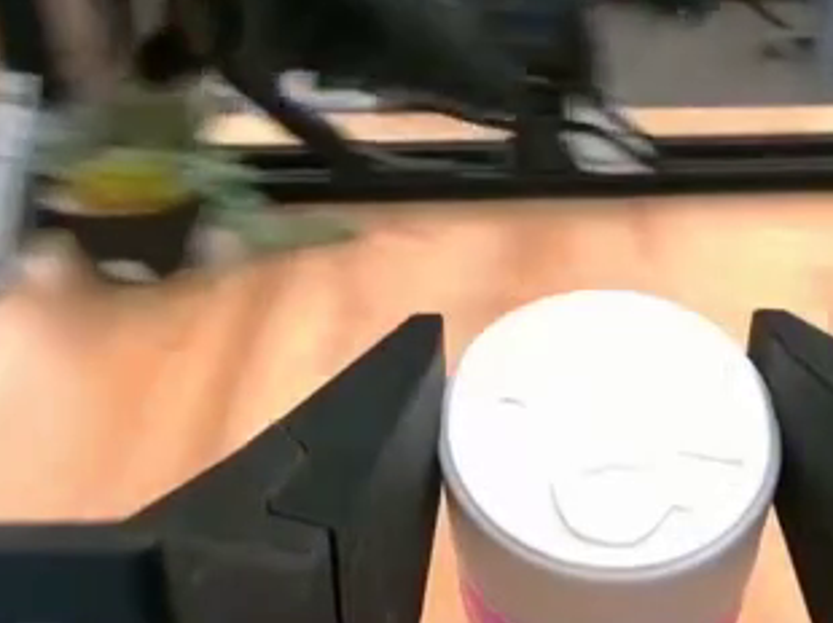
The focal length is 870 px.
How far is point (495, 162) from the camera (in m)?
0.68
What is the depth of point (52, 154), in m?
0.53
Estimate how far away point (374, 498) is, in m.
0.07
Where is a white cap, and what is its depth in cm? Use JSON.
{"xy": [605, 433], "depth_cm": 9.0}
